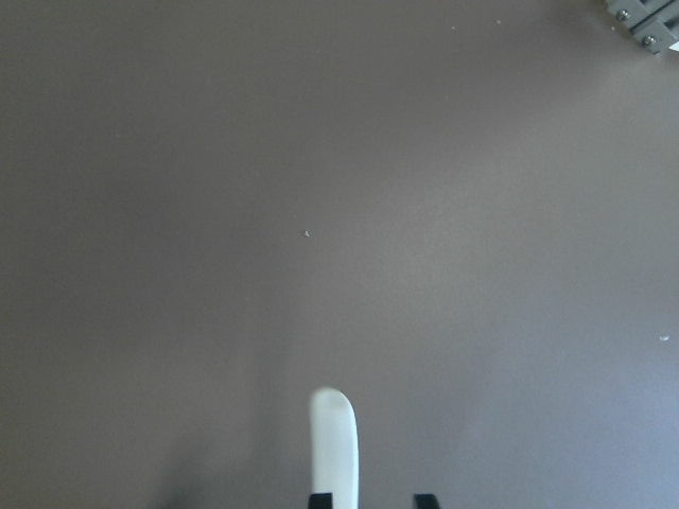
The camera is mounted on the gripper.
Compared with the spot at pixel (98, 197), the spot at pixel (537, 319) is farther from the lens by 86 millimeters.
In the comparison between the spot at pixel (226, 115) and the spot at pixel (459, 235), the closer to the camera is the spot at pixel (226, 115).
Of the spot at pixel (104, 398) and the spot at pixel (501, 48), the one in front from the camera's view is the spot at pixel (104, 398).
